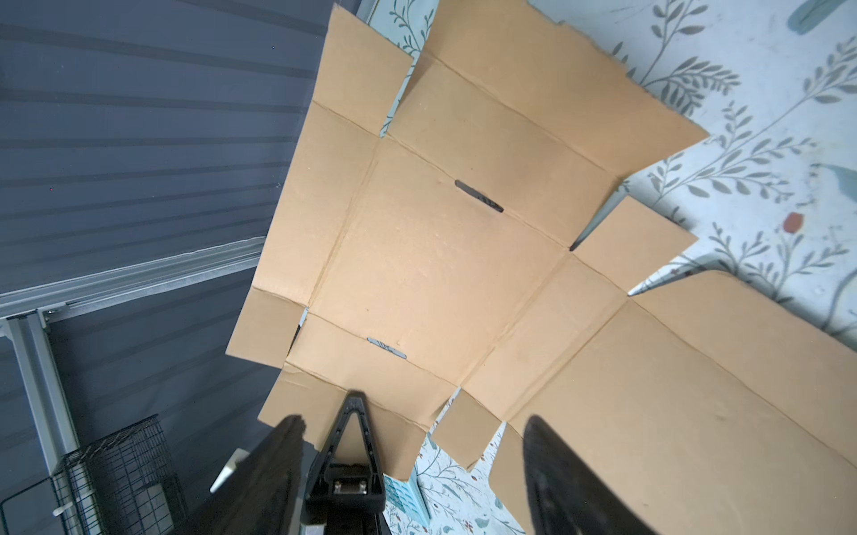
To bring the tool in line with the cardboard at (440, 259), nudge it right.
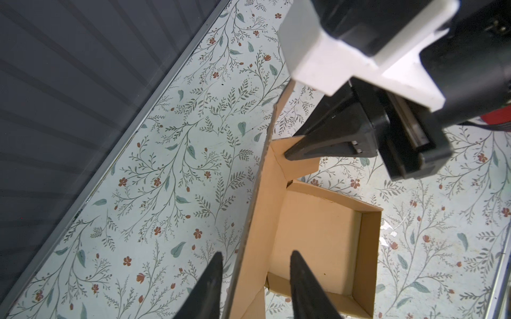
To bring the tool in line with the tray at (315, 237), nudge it right.
